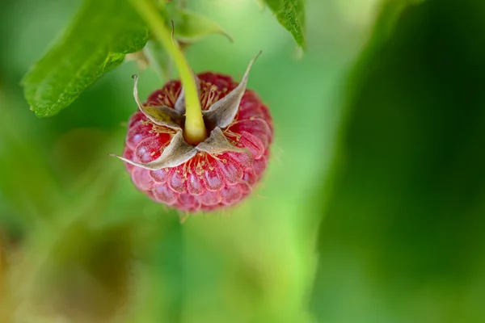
**Question:** Please tell me the depth of the red raspberry at column 206, row 159 as seen from the camera. (Unit: centimeters) Just the number.
**Answer:** 11.1

**Question:** Estimate the distance between the camera and pixel column 370, row 140. (Unit: centimeters) Just the number.
**Answer:** 15.6

**Question:** How far does the camera sit from the dried sepal at column 169, row 155 in centimeters? Just the number.
**Answer:** 10.4

**Question:** Give me the depth of pixel column 369, row 112. (Unit: centimeters) Just the number.
**Answer:** 15.4

**Question:** Guess how far pixel column 468, row 186 is from the lens. (Unit: centimeters) Just the number.
**Answer:** 15.3

